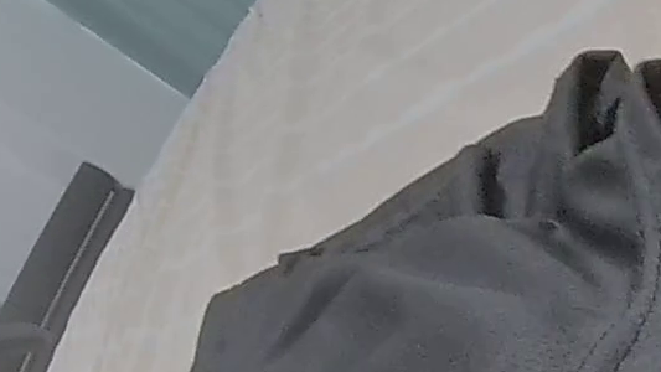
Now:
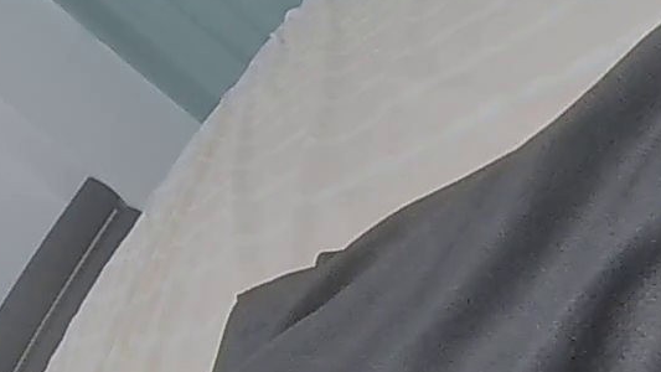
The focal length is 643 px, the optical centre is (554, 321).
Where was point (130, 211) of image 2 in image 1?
[125, 193]
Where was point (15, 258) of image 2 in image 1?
[17, 249]
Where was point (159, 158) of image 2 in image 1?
[150, 140]
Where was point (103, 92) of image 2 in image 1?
[90, 77]
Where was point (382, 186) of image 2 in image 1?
[344, 176]
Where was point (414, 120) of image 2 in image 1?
[374, 106]
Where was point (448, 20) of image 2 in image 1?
out of view
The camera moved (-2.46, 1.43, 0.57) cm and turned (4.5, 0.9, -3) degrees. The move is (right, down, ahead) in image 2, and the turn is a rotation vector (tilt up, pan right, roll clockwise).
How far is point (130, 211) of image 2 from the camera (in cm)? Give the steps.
Match in image 1: (125, 193)
Lens distortion: too large to triangulate
Depth by eye ≈ 211.7 cm
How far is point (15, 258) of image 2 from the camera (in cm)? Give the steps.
Match in image 1: (17, 249)
Lens distortion: too large to triangulate
Depth by eye ≈ 186.7 cm
